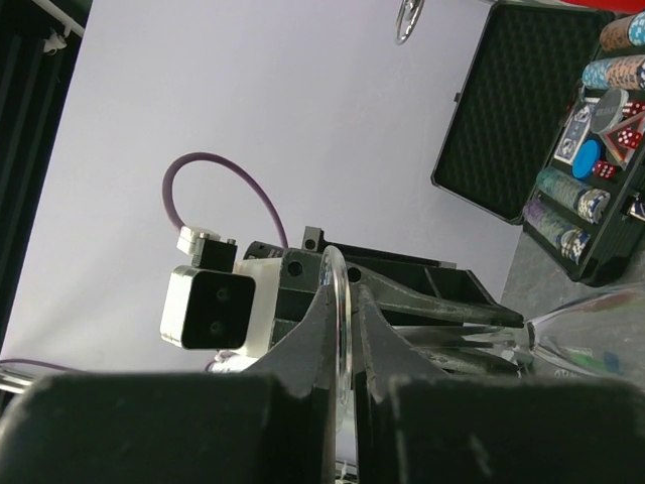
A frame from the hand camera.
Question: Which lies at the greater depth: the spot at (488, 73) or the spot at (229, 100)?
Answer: spot at (229, 100)

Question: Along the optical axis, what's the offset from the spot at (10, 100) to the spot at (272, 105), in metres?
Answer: -1.399

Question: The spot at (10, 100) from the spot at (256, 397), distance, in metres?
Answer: 2.827

